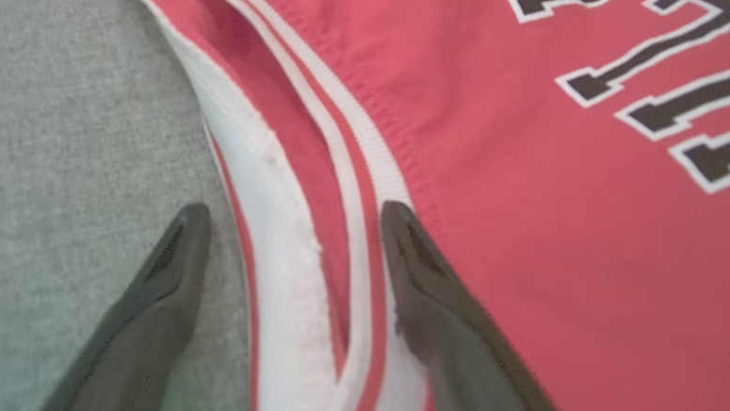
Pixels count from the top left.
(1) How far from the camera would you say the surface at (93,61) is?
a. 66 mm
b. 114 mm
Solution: b
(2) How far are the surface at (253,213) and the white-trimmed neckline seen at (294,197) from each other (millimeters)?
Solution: 10 mm
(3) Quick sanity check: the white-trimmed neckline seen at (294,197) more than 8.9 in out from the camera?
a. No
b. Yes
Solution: a
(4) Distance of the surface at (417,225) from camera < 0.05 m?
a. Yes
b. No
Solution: b
